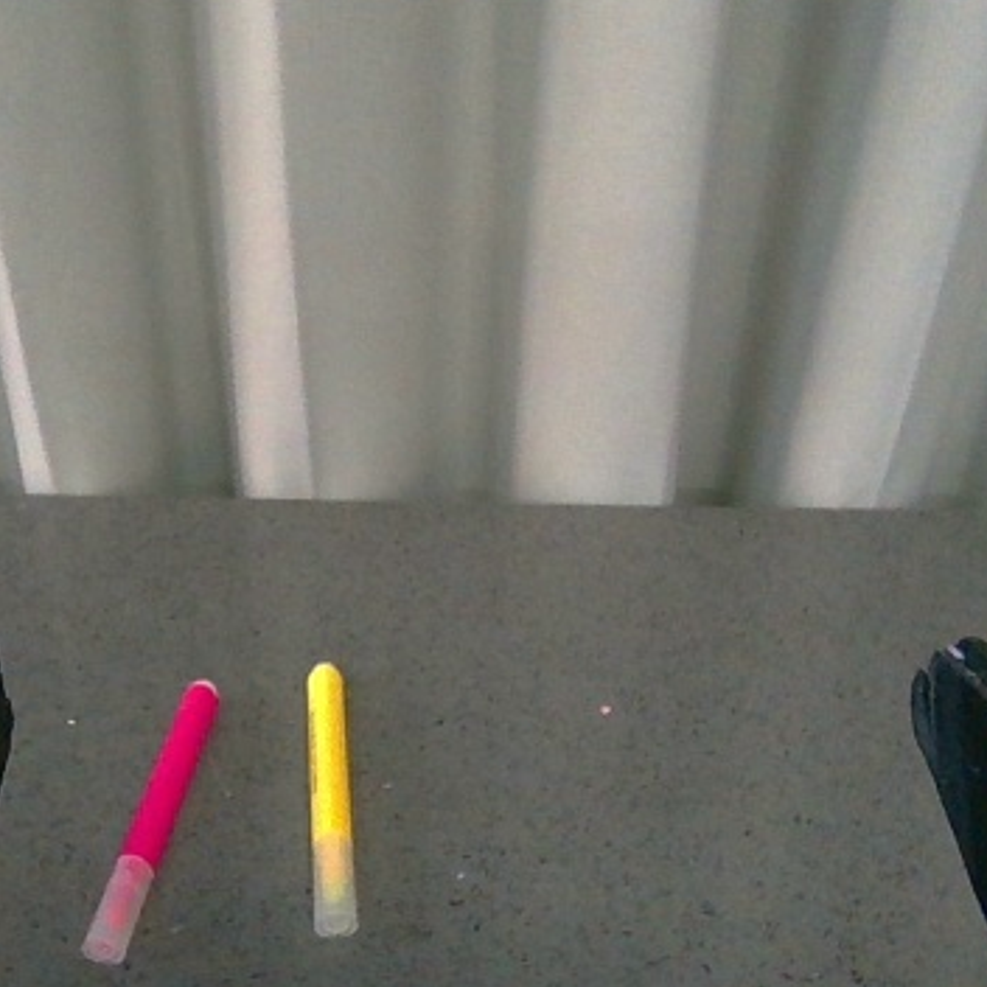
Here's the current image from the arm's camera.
Counting only the direction the gripper points, the pink pen at pixel x=107, y=940 is ahead of the jaw tips by 17.6 cm.
The TCP must translate sideways to align with the pink pen at pixel x=107, y=940, by 9.7 cm to the left.
From the hand camera's perspective, the pink pen at pixel x=107, y=940 is offset from the gripper centerline by 29.2 cm down.
